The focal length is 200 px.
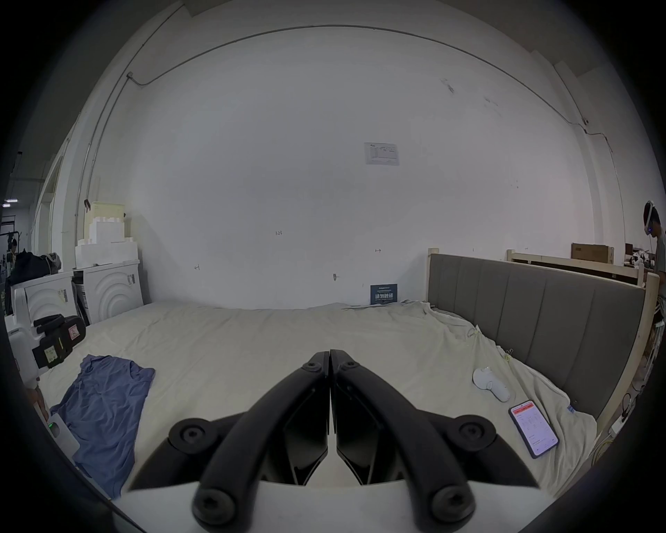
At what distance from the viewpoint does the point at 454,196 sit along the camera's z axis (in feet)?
3.773

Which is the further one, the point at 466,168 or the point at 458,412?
the point at 466,168

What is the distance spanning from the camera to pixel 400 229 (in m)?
1.179

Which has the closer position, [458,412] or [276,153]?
[458,412]

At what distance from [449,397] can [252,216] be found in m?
1.299

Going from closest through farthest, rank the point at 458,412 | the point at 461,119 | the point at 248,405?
the point at 458,412 → the point at 248,405 → the point at 461,119

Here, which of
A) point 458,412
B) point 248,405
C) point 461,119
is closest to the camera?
point 458,412

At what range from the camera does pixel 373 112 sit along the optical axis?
108.3 cm

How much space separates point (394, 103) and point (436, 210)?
860 mm

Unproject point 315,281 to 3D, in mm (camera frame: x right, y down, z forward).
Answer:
(-107, 87, 1206)

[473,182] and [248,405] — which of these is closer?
[248,405]

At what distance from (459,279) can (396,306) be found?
16.24 inches

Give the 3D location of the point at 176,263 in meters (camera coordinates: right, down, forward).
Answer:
(-1.186, -0.030, 1.188)

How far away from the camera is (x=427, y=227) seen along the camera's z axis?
117.6 centimetres

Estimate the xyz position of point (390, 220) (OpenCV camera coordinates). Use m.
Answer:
(0.354, -0.293, 1.173)

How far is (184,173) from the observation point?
1.110 metres

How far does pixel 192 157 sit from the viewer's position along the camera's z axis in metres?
1.096

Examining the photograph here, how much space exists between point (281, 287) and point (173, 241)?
37.14 inches

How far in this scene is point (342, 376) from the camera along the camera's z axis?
7.8cm

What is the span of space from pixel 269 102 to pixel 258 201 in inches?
30.82

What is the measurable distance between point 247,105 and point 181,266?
4.295 ft

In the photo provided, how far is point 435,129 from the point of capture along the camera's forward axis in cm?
109.0

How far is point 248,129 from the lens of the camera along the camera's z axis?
108.5cm
